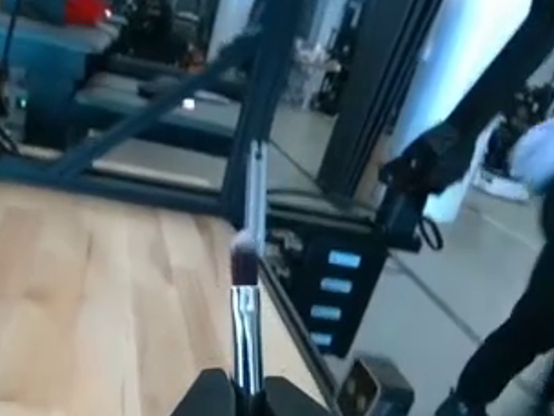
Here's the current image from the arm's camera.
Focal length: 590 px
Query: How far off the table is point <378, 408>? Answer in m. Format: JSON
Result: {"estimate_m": 0.037}
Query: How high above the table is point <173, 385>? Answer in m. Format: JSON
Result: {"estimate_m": 0.000}
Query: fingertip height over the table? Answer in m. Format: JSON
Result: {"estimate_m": 0.175}
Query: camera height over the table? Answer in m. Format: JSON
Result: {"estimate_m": 0.237}
